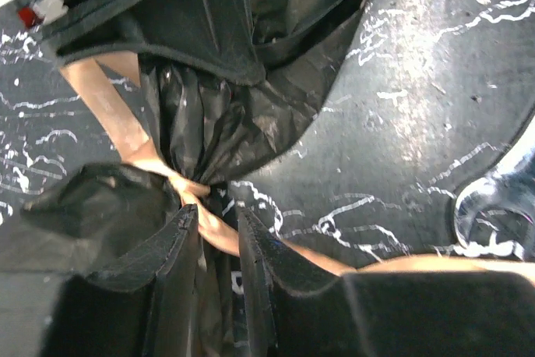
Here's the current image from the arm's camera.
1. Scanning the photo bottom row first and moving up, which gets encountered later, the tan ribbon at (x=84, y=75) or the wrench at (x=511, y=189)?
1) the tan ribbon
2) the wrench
1)
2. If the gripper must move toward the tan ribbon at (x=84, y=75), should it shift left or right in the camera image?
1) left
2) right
1)
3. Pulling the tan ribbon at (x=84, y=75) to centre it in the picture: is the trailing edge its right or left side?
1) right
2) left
2)
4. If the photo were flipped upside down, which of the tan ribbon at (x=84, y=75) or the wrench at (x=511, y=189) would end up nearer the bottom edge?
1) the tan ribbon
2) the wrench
1)
